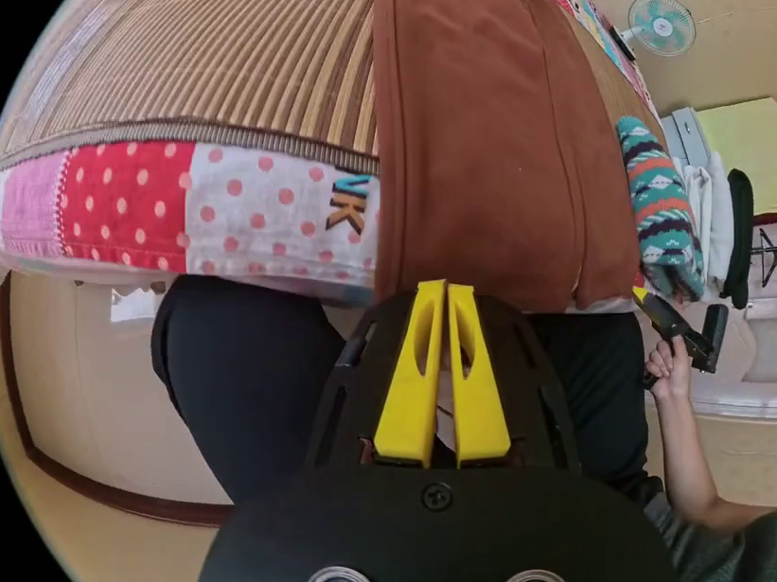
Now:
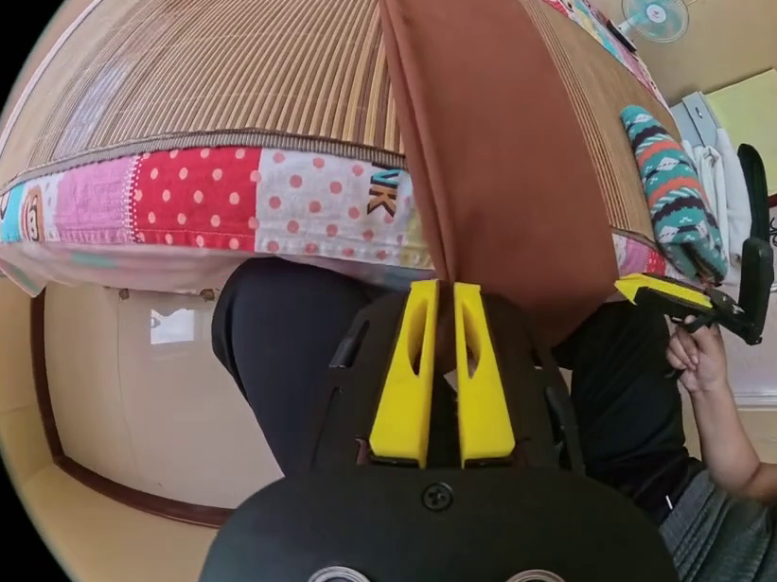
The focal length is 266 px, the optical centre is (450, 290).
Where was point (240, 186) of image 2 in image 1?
[168, 193]
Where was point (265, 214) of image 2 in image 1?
[196, 229]
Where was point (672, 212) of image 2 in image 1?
[659, 232]
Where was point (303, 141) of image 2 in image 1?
[248, 134]
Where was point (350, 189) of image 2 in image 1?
[305, 199]
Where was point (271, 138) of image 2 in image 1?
[208, 130]
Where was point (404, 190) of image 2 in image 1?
[375, 202]
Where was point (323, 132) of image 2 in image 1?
[276, 124]
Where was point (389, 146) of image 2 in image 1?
[359, 145]
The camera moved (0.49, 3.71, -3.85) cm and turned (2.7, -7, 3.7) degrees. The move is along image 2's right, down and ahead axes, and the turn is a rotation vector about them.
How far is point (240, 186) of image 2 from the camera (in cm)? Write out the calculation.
In image 1: (168, 193)
Lens distortion: too large to triangulate
Estimated depth ≈ 15.7 cm
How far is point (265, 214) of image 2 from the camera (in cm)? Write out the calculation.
In image 1: (196, 229)
Lens distortion: too large to triangulate
Estimated depth ≈ 17.3 cm
